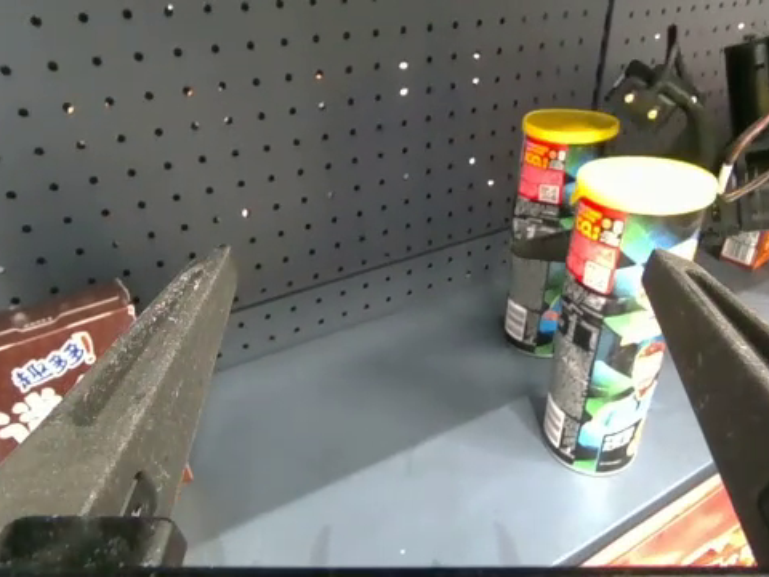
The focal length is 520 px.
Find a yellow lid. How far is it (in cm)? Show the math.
Location: (556, 125)
Edges: (523, 126), (619, 126)
Span in pixels = 619 − 523 = 96 px
True span ≈ 7.0 cm
Distance = focal length × true span ÷ span in pixels = 520 × 7.0 ÷ 96 = 37.9 cm
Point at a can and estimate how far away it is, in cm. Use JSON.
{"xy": [646, 197], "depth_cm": 26.6}
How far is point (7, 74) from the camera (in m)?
0.32
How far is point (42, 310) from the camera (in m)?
0.30
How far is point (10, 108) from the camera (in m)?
0.33
